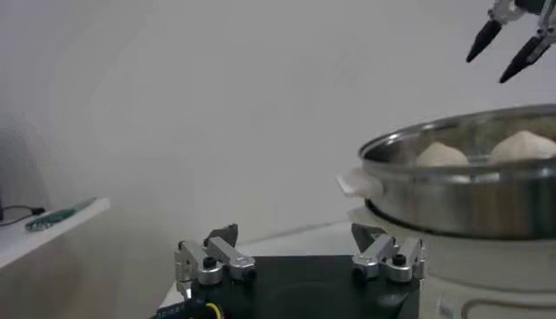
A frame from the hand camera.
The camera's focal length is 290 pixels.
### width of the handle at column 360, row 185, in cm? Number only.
5.6

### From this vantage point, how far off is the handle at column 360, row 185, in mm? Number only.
353

